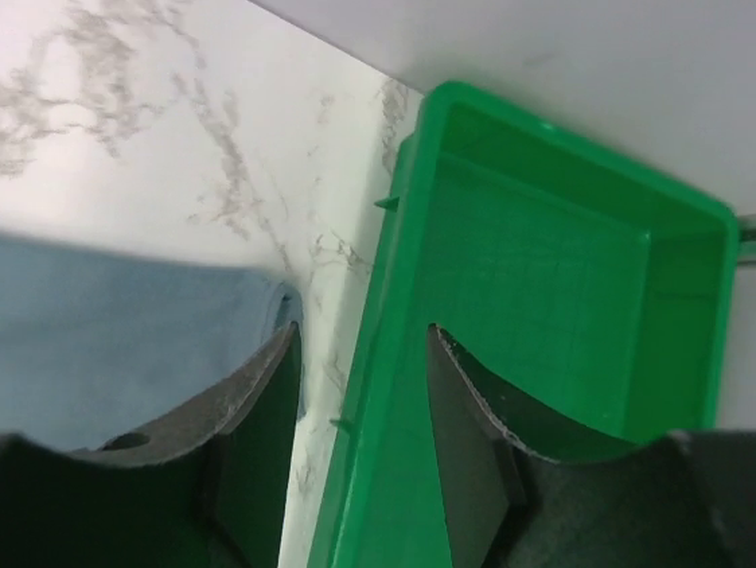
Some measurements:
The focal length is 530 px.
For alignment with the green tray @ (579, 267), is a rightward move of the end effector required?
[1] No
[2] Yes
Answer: 2
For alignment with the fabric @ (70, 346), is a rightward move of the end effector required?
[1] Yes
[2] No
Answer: 2
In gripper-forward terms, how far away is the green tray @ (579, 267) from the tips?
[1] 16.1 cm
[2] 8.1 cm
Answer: 1
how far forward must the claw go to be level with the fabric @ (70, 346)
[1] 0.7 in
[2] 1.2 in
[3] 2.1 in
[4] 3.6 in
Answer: 3
